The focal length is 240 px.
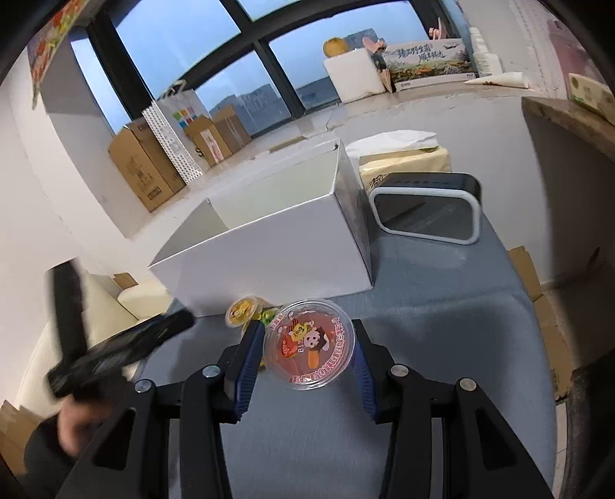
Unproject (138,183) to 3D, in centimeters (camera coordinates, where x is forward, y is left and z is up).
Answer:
(80.5, 72.2, 35.9)

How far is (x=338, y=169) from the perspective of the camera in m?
0.22

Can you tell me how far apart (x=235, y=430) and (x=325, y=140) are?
50.4 centimetres

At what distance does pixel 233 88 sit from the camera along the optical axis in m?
0.83

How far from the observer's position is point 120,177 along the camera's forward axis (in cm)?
77.0

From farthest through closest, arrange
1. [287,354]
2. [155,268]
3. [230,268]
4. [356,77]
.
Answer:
1. [356,77]
2. [155,268]
3. [230,268]
4. [287,354]

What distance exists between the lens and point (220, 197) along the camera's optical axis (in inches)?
16.83

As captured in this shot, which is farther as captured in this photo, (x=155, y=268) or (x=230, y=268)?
(x=155, y=268)

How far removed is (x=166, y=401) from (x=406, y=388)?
80 millimetres

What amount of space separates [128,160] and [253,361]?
3.494 feet

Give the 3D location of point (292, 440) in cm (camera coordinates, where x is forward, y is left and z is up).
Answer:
(16.2, 0.9, -15.0)

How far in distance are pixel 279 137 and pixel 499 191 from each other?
599mm

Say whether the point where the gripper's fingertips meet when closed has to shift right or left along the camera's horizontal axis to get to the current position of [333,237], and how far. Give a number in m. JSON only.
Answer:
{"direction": "right", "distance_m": 0.025}

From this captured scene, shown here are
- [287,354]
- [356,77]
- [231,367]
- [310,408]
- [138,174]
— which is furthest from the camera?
[138,174]

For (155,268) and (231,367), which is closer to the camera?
(231,367)

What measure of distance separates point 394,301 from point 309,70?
1003 mm

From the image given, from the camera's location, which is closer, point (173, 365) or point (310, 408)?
point (310, 408)

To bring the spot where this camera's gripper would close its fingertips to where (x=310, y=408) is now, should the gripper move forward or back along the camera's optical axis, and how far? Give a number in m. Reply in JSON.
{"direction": "forward", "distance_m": 0.051}

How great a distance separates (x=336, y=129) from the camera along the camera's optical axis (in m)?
0.42

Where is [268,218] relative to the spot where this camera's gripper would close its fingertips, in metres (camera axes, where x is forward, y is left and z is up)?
(0.072, 0.032, 0.077)

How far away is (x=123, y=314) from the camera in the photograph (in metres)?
1.04

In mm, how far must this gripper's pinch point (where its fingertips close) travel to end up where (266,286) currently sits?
144

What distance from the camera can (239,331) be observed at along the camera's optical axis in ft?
0.95

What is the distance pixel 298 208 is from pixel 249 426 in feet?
0.68

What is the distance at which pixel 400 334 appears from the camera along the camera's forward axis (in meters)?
0.19

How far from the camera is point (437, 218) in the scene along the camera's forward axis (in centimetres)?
22.7

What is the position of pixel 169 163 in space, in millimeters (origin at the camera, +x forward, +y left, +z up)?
(794, 551, 421)
